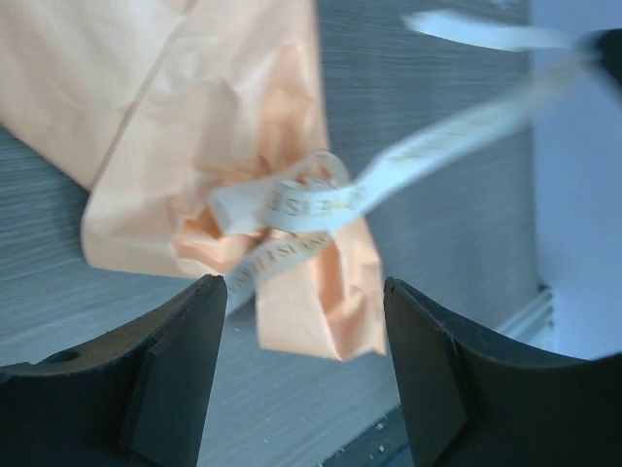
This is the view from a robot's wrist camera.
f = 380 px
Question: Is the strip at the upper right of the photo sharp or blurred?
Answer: It is blurred.

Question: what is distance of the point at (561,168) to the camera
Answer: 66.0 centimetres or so.

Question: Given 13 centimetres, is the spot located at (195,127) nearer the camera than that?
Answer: no

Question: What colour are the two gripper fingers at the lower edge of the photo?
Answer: Black.

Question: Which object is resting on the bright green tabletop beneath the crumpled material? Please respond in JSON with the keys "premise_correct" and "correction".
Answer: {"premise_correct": false, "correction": "The surface beneath the crumpled material is grey, not bright green."}

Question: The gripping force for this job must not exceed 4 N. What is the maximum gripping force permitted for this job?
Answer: 4 N.

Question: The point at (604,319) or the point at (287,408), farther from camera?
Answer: The point at (604,319), it's more distant.

